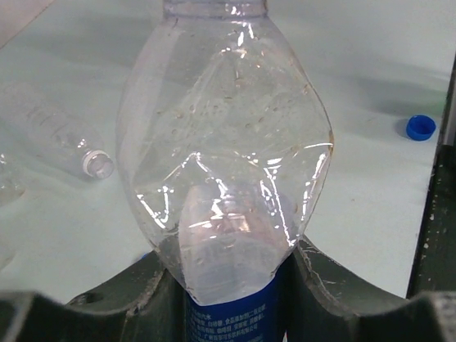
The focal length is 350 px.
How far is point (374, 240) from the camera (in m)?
0.352
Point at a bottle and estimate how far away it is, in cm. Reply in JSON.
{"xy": [65, 139], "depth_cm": 40.5}
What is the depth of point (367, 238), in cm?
35.4
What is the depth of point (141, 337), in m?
0.066
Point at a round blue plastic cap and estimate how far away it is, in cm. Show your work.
Location: (422, 124)
Endpoints: (406, 127), (435, 127)
Span in the image = 435 - 406 = 29 px
Actual span ≈ 3.3 cm
Depth = focal length × actual span / span in the image = 350 × 3.3 / 29 = 39.8 cm
